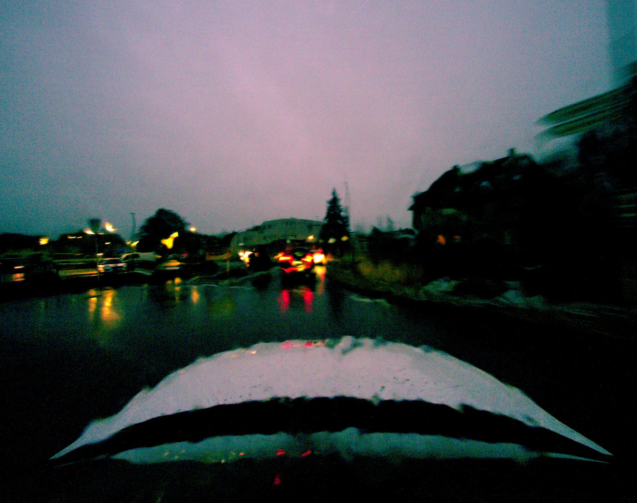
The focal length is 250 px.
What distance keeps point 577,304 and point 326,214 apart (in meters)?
50.9

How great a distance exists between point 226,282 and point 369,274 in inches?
276

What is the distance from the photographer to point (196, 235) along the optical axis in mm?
13151

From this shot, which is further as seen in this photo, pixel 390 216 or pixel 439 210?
pixel 390 216

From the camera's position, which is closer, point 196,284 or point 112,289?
point 196,284

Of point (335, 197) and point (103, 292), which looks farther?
point (335, 197)

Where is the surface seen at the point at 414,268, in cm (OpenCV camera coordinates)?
(357, 61, 918)

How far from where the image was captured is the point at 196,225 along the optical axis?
43.1ft

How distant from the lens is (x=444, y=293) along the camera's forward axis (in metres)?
7.00

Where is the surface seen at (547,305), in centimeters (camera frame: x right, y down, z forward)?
(481, 112, 519)

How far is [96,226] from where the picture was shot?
598 inches

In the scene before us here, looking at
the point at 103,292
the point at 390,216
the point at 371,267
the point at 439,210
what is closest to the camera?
the point at 439,210

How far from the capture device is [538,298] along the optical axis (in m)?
5.80

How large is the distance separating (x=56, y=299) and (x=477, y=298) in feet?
62.8

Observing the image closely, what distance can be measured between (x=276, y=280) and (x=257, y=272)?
3788 millimetres

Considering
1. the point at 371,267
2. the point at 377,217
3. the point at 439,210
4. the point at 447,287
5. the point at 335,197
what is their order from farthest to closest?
the point at 335,197 → the point at 377,217 → the point at 371,267 → the point at 439,210 → the point at 447,287

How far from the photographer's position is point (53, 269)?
14.7 meters

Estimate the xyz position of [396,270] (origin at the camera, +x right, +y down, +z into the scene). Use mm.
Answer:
(3040, 727, 9671)

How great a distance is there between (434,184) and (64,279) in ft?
63.5

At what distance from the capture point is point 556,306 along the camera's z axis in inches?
201

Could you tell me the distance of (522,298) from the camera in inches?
229

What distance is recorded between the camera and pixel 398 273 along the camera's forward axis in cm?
962

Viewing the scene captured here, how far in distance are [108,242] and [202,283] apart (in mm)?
39678
